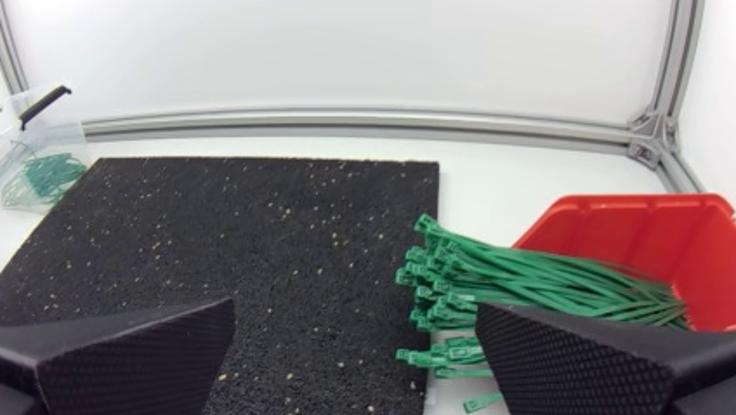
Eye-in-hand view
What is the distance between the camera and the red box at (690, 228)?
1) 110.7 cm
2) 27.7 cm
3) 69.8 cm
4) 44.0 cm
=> 2
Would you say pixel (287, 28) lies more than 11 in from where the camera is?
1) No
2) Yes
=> 2
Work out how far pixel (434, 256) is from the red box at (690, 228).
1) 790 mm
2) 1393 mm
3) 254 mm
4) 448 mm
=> 3
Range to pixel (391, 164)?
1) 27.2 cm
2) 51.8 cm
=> 2
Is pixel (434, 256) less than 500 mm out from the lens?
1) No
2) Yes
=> 2
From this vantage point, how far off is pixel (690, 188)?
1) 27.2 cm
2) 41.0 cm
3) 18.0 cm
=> 2
